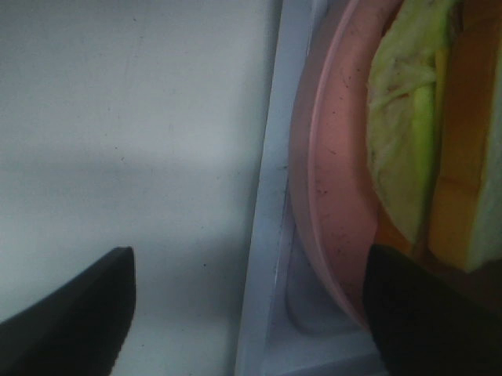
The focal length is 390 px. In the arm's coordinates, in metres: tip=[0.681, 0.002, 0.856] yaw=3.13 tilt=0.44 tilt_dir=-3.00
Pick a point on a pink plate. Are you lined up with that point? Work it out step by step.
Pink plate: pixel (335, 204)
Where the gripper would land: (164, 179)
Gap right in the image ~ 0.069 m
Gap up in the image ~ -0.004 m
Image right, in the arm's axes = (cos(yaw), sin(yaw)) = (cos(3.13), sin(3.13)) = (-1.000, 0.012)
Image up, in the arm's axes = (-sin(yaw), cos(yaw)) = (-0.012, -1.000)
Move = gap right * image right + gap up * image up = 0.069 * (-1.000, 0.012) + (-0.004) * (-0.012, -1.000) = (-0.069, 0.005) m
Target = tip + move = (0.681, 0.002) + (-0.069, 0.005) = (0.612, 0.007) m
Distance to move = sqrt((-0.069)**2 + 0.005**2) = 0.069 m
Lined up (within 0.02 m)? 0.069 >= 0.02, so no
